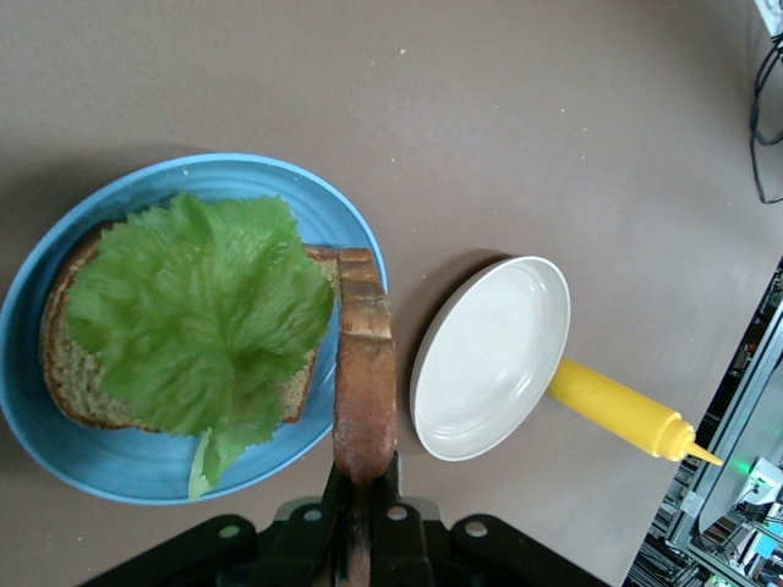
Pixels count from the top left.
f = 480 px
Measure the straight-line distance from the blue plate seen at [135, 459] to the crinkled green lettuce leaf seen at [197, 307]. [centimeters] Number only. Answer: 10.5
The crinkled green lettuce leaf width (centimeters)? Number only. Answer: 11.7
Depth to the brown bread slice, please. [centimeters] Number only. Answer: 21.7
